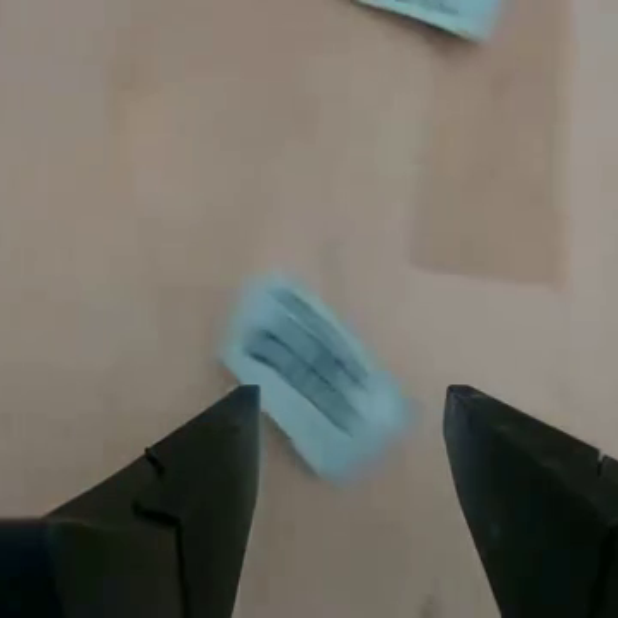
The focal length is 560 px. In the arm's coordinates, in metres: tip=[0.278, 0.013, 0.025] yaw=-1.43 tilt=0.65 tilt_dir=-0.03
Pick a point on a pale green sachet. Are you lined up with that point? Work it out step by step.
Pale green sachet: at (313, 364)
Where the gripper would land if lowered vertically: (323, 422)
Error right in the picture ~ -0.003 m
Error up in the picture ~ 0.015 m
Picture right, in the arm's axes = (cos(yaw), sin(yaw)) = (cos(-1.43), sin(-1.43)) = (0.140, -0.990)
Picture up, in the arm's axes = (-sin(yaw), cos(yaw)) = (0.990, 0.140)
Move = error right * picture right + error up * picture up = -0.003 * (0.140, -0.990) + 0.015 * (0.990, 0.140) = (0.014, 0.005) m
Target = tip + move = (0.278, 0.013) + (0.014, 0.005) = (0.292, 0.018) m
Distance to move = sqrt(0.014**2 + 0.005**2) = 0.015 m
Lined up (within 0.02 m)? 0.015 < 0.02, so yes
